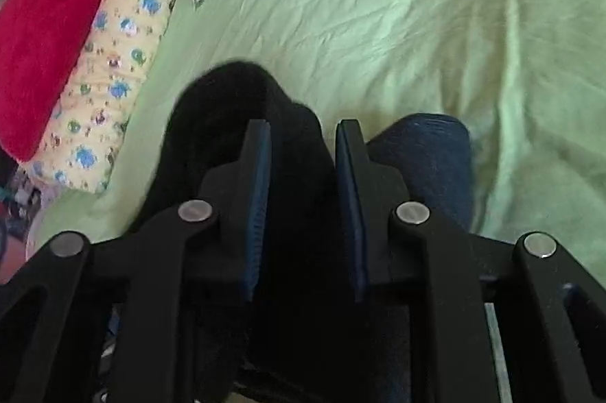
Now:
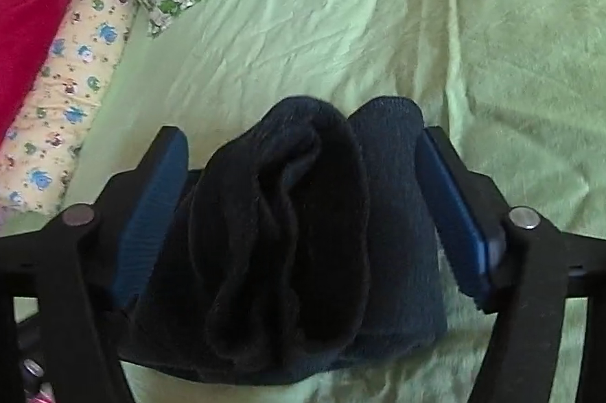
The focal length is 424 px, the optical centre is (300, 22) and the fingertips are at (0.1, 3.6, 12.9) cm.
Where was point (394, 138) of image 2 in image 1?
[430, 173]
